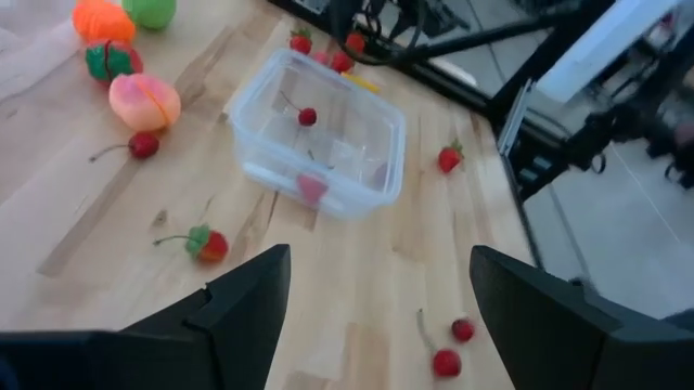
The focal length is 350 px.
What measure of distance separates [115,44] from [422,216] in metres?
0.366

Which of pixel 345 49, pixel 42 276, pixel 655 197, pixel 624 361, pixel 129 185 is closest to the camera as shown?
pixel 624 361

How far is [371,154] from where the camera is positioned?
46.0cm

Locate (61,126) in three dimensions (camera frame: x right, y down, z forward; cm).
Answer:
(-24.2, -6.1, 29.1)

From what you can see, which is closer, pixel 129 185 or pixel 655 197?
pixel 129 185

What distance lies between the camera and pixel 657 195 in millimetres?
3033

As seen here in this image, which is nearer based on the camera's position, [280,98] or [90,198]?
[90,198]

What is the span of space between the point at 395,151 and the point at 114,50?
0.286 m

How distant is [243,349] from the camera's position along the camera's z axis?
0.071 m

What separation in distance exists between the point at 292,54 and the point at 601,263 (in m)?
2.514

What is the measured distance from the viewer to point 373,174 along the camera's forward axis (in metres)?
0.436

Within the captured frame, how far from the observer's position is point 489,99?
0.727m

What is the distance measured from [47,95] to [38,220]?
12.9 cm

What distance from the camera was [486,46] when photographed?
0.621m

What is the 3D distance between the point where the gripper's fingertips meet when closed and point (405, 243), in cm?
29.2

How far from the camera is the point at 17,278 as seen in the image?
0.218 meters

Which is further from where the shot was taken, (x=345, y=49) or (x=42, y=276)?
(x=345, y=49)

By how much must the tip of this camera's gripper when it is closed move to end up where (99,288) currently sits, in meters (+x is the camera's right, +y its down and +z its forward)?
(-0.179, 0.042, 0.125)

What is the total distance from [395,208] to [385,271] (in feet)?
0.302

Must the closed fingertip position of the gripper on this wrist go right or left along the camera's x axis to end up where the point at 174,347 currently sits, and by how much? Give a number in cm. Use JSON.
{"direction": "left", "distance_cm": 3.4}

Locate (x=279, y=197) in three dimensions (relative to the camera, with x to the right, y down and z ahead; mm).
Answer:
(-71, -1, 353)

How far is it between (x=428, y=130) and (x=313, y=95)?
0.230 meters

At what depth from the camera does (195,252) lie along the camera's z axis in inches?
10.71

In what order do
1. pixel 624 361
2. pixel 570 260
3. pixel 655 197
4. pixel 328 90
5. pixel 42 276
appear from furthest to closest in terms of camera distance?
pixel 655 197
pixel 570 260
pixel 328 90
pixel 42 276
pixel 624 361

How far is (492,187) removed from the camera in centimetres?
56.3

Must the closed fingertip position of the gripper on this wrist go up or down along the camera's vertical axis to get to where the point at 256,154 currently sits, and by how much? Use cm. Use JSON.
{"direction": "up", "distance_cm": 5.8}

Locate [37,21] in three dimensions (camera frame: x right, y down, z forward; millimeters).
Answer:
(-310, -176, 345)
